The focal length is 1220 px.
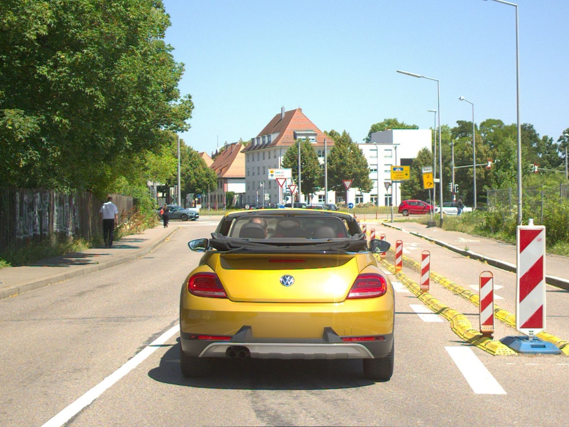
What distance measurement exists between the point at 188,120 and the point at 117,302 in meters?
21.6

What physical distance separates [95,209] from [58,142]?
17.6 meters

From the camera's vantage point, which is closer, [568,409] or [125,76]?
[568,409]

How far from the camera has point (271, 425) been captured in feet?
27.7

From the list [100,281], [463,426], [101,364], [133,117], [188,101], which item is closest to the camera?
[463,426]

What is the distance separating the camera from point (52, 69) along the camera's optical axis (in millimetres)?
27631

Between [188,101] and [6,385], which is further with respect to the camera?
[188,101]

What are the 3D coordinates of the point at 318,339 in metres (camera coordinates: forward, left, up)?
(9.16, -0.26, -0.94)

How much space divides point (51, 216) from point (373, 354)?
1102 inches

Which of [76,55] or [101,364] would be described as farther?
[76,55]

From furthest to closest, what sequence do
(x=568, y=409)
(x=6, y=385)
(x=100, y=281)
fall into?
(x=100, y=281), (x=6, y=385), (x=568, y=409)

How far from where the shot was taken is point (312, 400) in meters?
9.33

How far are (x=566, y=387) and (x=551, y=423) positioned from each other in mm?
1865

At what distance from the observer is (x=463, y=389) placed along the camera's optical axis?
10126mm

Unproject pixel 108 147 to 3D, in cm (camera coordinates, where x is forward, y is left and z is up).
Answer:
(3156, 454, 168)

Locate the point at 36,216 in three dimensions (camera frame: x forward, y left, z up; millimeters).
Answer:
(34353, 6977, -70)

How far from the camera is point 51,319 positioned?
16.8 meters

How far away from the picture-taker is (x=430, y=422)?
337 inches

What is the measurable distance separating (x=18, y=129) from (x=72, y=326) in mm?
11826

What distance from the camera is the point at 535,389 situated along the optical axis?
1018cm

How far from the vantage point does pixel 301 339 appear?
359 inches

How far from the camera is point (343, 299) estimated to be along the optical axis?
395 inches

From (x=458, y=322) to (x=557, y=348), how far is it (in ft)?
11.4
